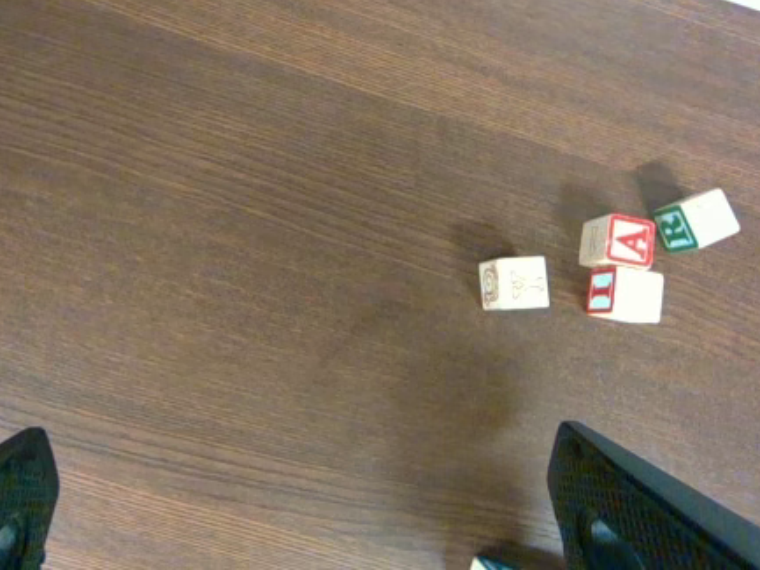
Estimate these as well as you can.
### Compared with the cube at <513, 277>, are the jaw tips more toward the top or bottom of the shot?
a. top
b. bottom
b

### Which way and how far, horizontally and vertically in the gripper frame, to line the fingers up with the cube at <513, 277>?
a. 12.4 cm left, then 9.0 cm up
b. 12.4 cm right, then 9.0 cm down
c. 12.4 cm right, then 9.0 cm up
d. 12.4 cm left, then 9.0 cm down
b

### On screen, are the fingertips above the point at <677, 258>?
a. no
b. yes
a

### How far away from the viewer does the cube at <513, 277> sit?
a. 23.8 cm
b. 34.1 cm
b

